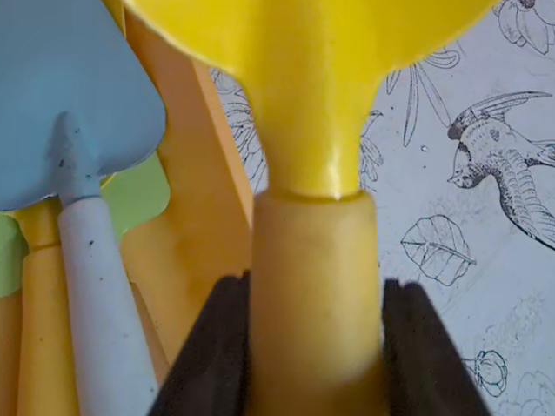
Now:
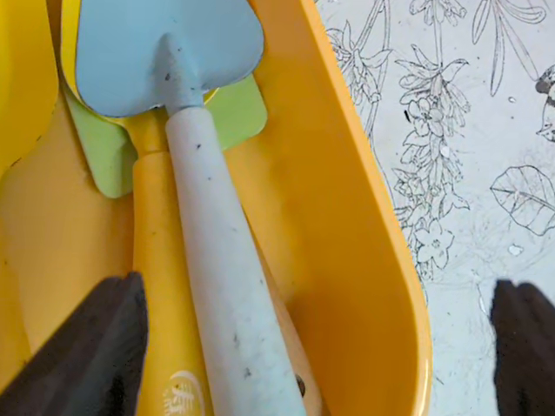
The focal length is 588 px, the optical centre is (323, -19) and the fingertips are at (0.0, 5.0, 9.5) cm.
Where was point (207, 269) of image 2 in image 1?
[95, 382]
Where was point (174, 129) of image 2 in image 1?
[66, 222]
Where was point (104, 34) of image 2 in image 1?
out of view
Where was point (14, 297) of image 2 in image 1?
out of view
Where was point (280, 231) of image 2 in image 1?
[182, 310]
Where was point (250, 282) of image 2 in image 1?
[140, 394]
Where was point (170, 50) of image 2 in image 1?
[66, 132]
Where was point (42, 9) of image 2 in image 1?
out of view
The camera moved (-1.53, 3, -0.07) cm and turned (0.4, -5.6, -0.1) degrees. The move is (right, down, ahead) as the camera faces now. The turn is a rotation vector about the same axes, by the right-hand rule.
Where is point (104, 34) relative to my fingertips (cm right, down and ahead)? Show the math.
In image 1: out of view, so can't triangulate
Estimated depth ≈ 22.6 cm
Right of the camera = (x - centre x) × depth / focal length = (104 - 323) × 22.6 / 588 = -8.4 cm
Down from the camera = (y - centre y) × depth / focal length = (34 - (-19)) × 22.6 / 588 = 2.0 cm
From the fingertips = (right, down, depth) - fingertips = (-8.4, 2.0, 22.6) - (0.0, 5.0, 9.5) = (-8.4, -3.0, 13.1) cm
Between the fingers? no
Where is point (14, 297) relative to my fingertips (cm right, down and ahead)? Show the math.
In image 1: out of view, so can't triangulate
Estimated depth ≈ 18.2 cm
Right of the camera ≈ -9.6 cm
Down from the camera ≈ 9.2 cm
From the fingertips = (right, down, depth) - fingertips = (-9.6, 9.2, 18.2) - (0.0, 5.0, 9.5) = (-9.6, 4.2, 8.7) cm
Between the fingers? no
